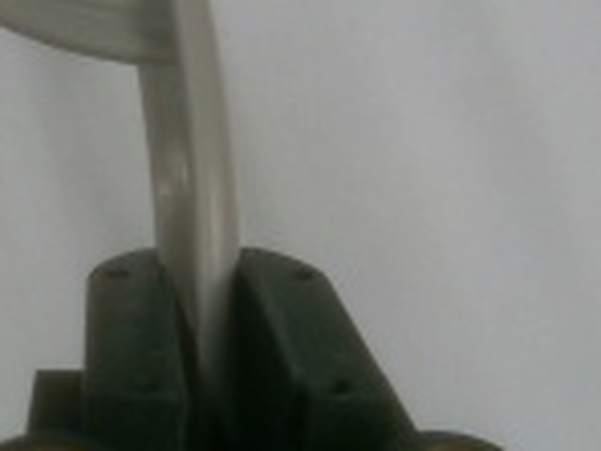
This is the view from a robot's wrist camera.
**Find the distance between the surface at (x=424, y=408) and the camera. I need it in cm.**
I'd estimate 25.6 centimetres.

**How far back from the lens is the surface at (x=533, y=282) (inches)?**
Estimated at 11.4 inches.

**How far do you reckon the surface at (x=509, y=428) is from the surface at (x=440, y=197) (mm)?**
Straight line: 70 millimetres.

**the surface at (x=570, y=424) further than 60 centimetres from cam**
no

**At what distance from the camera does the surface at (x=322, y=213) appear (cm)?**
Depth: 25.6 centimetres.

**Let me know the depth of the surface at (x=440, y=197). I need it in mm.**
Close to 280 millimetres.

